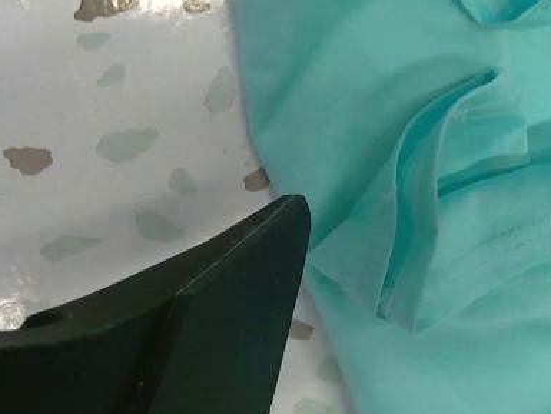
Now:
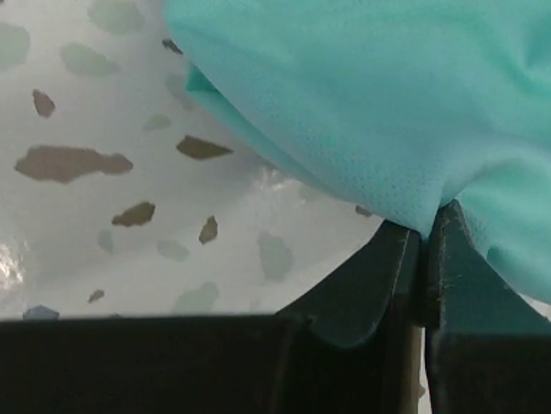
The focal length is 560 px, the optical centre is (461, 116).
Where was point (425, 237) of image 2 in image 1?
on the gripper
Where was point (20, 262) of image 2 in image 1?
out of view
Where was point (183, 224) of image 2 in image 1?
out of view
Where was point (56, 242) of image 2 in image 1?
out of view
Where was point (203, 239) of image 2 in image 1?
out of view
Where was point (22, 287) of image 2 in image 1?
out of view
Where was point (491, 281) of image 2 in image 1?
on the gripper
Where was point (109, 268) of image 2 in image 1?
out of view
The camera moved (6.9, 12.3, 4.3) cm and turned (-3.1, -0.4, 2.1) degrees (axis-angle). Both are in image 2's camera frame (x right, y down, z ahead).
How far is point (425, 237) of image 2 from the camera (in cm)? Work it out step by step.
In image 1: it moves with the camera, so can't triangulate
Depth ≈ 11.1 cm
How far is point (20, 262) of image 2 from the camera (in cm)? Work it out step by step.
In image 1: out of view, so can't triangulate
Depth ≈ 17.7 cm
